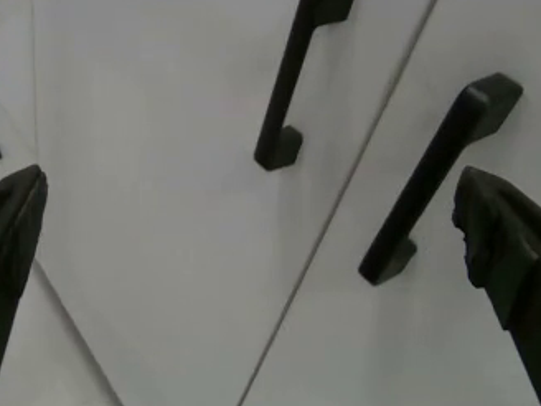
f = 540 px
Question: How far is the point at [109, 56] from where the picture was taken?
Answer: 40.1 centimetres

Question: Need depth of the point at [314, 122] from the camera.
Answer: 25.7 centimetres

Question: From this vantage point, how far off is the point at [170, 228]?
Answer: 40.2 centimetres

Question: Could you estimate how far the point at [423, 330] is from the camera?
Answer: 24.0 centimetres

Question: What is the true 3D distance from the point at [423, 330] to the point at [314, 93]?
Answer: 11.6 centimetres

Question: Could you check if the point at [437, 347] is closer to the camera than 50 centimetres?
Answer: yes

